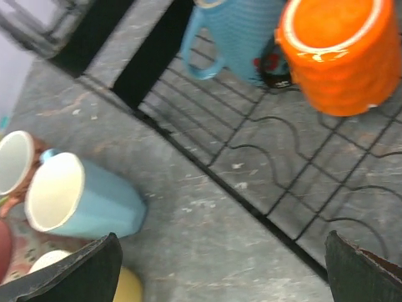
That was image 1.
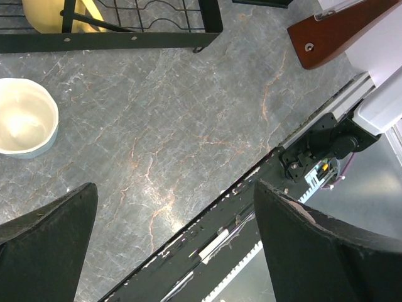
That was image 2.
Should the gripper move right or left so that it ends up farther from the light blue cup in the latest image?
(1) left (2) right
2
